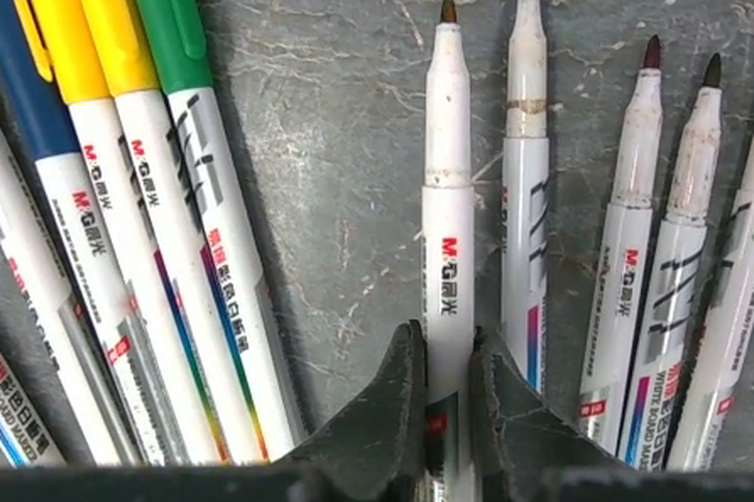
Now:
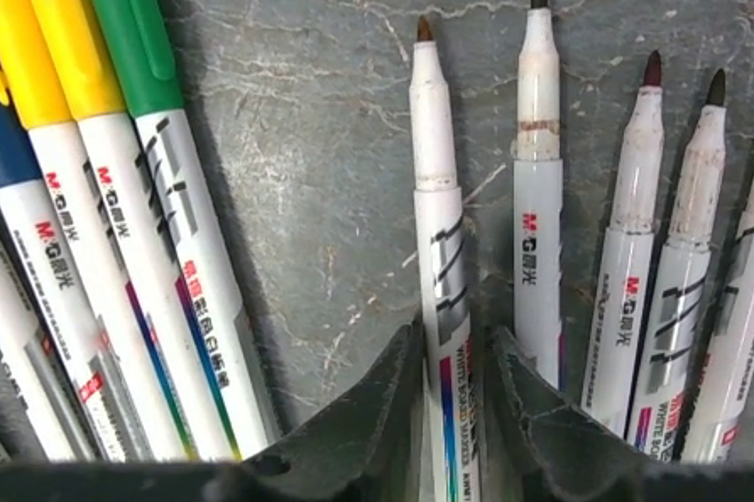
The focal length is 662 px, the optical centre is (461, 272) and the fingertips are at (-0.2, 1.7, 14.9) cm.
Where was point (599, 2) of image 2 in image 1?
out of view
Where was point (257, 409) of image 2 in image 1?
[275, 374]
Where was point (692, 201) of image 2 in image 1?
[689, 178]
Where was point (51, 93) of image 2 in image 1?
[91, 71]
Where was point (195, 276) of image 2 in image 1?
[219, 244]
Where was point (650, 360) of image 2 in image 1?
[648, 330]
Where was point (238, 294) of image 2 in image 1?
[259, 263]
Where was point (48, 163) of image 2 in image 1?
[85, 136]
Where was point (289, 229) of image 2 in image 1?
[308, 202]
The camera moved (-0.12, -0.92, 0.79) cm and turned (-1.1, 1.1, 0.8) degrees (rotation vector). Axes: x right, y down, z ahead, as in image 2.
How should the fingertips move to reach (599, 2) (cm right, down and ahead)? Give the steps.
Same point in image 1: out of view, so can't triangulate
Estimated depth ≈ 13.2 cm
Right of the camera = (x - centre x) * depth / focal length = (599 - 461) * 13.2 / 662 = 2.8 cm
Down from the camera = (y - centre y) * depth / focal length = (2 - 272) * 13.2 / 662 = -5.4 cm
Offset = (right, down, depth) - fingertips = (2.8, -5.4, 13.2) - (-0.2, 1.7, 14.9) = (3.0, -7.1, -1.7) cm
Is that point where the fingertips would close? no
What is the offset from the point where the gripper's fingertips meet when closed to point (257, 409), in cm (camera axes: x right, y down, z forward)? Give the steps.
Same point in image 1: (275, 374)
Lens distortion: small
Corrected for the turn = (275, 374) rotated by (1.1, -1.1, -0.8) degrees = (263, 364)
Shift in y = 364 - 409 = -45 px
Pixels from centre = 364 - 272 = 92 px
Depth = (focal length * move down - pixels from centre * move ahead) / shift = (662 * (-0.92) - 92 * 0.79) / (-45) = (-609.04 - 72.68) / (-45) = -681.72 / (-45) = 15.1 cm
Right of the camera = (x - centre x) * depth / focal length = (257 - 461) * 15.1 / 662 = -4.7 cm
Down from the camera = (y - centre y) * depth / focal length = (409 - 272) * 15.1 / 662 = 3.1 cm
Offset = (right, down, depth) - fingertips = (-4.7, 3.1, 15.1) - (-0.2, 1.7, 14.9) = (-4.5, 1.4, 0.2) cm
Is that point where the fingertips would close? maybe
